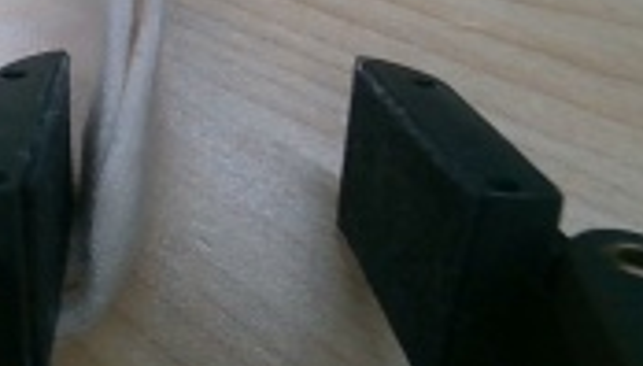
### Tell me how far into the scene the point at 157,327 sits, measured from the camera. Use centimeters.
The point at 157,327 sits about 10.2 cm away.

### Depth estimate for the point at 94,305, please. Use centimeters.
It's 10.1 cm away.

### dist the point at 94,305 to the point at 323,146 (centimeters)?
3.9 cm

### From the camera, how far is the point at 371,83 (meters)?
The point at 371,83 sits about 0.091 m away.

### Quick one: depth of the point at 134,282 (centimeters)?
Approximately 10.4 cm.

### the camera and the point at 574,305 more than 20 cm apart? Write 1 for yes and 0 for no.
0

